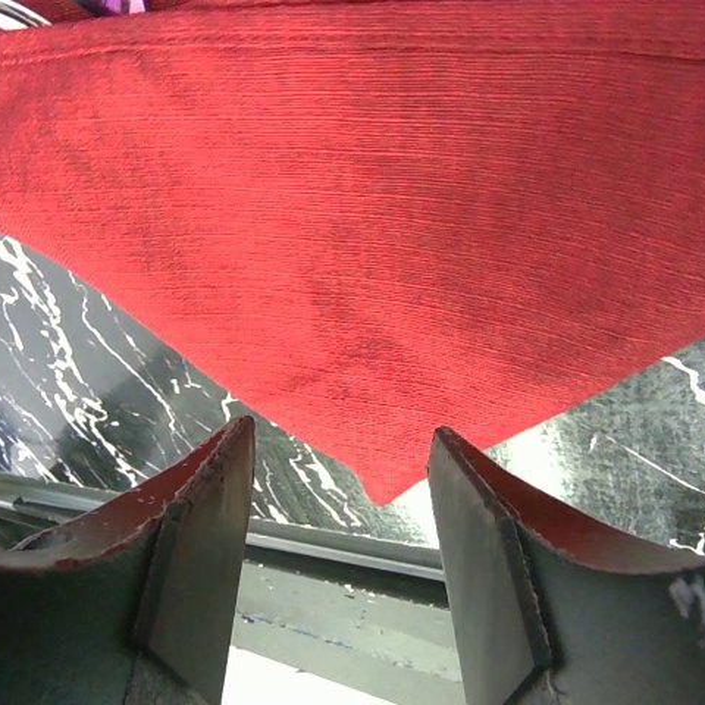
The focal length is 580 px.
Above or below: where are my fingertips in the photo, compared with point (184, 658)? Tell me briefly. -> In the photo, the fingertips are above point (184, 658).
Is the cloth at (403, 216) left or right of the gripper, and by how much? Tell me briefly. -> Around 0.7 inches right.
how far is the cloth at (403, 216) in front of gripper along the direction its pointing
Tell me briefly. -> It's 1.8 inches.
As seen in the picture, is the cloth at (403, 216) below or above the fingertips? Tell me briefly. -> The cloth at (403, 216) appears above the fingertips in the picture.
